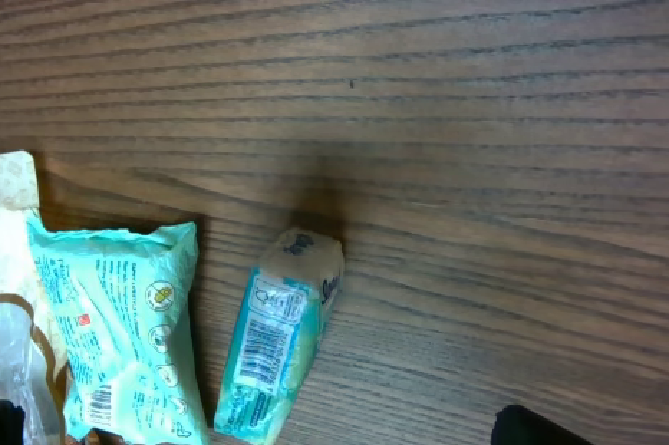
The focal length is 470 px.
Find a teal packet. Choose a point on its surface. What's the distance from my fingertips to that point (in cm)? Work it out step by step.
Where the fingertips would meet: pixel (269, 427), depth ~ 9.5 cm
Teal packet: pixel (295, 282), depth ~ 14.9 cm
Forward = object depth - fingertip depth = 14.9 - 9.5 = 5.4 cm
Right of the fingertips ~ 0.8 cm
Down from the fingertips ~ -2.7 cm
Distance = sqrt(forward**2 + right**2 + down**2) = sqrt(5.4**2 + 0.8**2 + (-2.7)**2) = 6.1 cm
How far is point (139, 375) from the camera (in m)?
0.23
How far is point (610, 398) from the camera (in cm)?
18.4
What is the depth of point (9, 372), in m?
0.25
